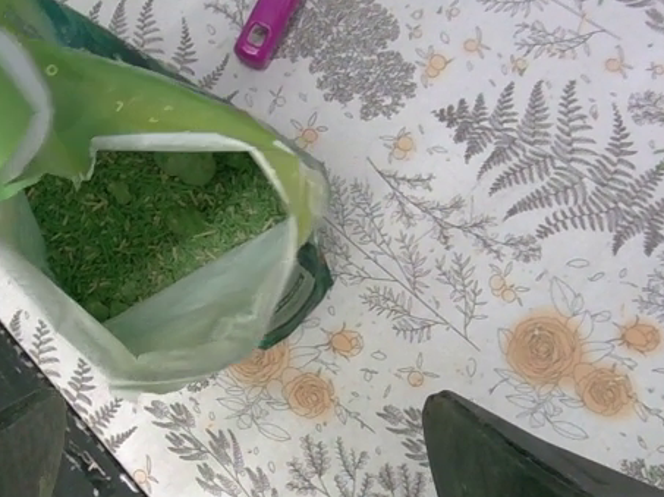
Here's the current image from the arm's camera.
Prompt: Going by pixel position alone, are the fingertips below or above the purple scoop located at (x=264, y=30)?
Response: below

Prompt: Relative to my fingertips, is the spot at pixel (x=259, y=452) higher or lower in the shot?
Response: lower

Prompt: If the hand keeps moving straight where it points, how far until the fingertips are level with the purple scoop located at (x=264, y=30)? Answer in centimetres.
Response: 32.4

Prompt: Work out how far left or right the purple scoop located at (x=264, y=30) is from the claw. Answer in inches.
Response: right by 0.5

